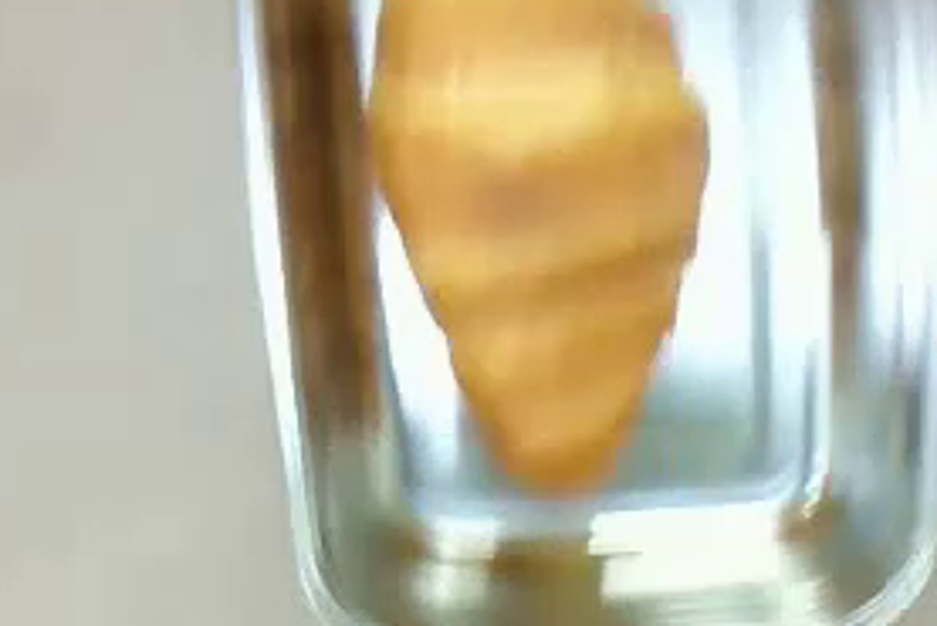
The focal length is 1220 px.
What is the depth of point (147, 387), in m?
0.283
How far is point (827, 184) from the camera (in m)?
0.265
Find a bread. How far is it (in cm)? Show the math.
Pixel: (536, 174)
Opposite edges: (379, 194), (681, 65)
Size in pixels = √((681 - 379)² + (194 - 65)²) = 328 px
Real size ≈ 6.5 cm
Distance = focal length × real size / size in pixels = 1220 × 6.5 / 328 = 24.2 cm
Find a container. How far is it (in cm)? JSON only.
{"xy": [590, 600], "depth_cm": 26.8}
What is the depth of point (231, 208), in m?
0.270
